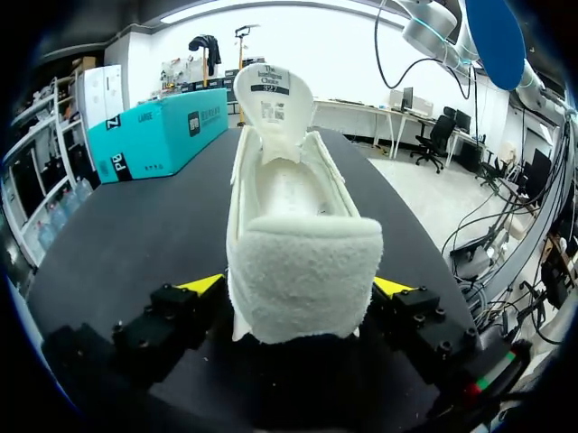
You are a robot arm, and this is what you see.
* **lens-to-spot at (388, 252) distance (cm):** 18.7
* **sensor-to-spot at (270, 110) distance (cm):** 14.1
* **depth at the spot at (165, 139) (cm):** 27.2
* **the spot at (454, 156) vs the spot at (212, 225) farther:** spot at (454, 156)
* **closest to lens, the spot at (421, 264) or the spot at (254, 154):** spot at (254, 154)
